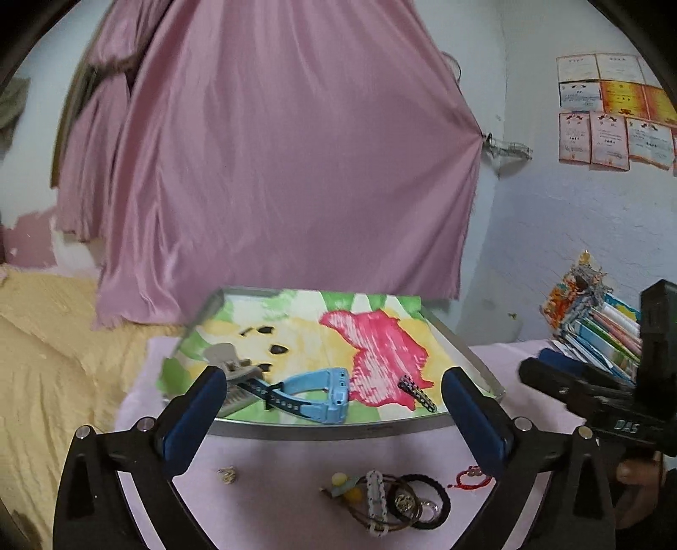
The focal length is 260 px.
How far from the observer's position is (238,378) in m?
0.20

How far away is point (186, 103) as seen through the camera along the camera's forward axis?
0.63 metres

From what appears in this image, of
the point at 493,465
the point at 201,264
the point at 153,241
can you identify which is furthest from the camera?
the point at 201,264

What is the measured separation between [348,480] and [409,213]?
1068 mm

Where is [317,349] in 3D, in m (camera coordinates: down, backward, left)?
(0.070, -0.329, 0.021)

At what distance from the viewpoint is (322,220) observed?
0.97m

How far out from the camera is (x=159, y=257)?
70.7cm

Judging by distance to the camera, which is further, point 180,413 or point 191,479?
point 191,479

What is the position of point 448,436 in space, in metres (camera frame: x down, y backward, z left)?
(0.144, -0.218, -0.116)

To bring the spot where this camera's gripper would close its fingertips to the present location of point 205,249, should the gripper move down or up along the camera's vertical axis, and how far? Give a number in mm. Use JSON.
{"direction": "up", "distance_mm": 192}

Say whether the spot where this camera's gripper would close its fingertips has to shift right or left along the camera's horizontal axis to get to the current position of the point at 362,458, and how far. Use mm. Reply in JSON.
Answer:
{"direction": "right", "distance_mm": 24}

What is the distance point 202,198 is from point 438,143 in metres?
1.00

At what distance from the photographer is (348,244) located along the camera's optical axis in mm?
1030

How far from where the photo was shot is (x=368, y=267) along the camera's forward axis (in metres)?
1.07

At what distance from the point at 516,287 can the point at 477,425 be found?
4.395ft

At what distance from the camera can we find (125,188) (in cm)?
65.8

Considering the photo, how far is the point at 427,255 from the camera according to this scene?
3.714 ft

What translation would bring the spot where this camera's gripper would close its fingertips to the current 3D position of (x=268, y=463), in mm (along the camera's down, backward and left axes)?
(98, -39, 52)

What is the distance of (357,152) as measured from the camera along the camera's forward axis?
914mm

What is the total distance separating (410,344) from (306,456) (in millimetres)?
243

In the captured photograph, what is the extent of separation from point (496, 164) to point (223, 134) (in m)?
1.39

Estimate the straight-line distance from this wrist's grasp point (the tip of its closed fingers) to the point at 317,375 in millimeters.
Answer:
113

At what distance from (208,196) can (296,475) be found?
901mm

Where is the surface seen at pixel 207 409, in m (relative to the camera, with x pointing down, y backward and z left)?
(0.044, -0.084, 0.049)

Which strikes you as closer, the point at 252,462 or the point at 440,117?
the point at 252,462

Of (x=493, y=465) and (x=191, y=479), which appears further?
(x=191, y=479)

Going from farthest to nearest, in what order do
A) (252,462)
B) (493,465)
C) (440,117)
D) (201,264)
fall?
(440,117) > (201,264) > (252,462) > (493,465)
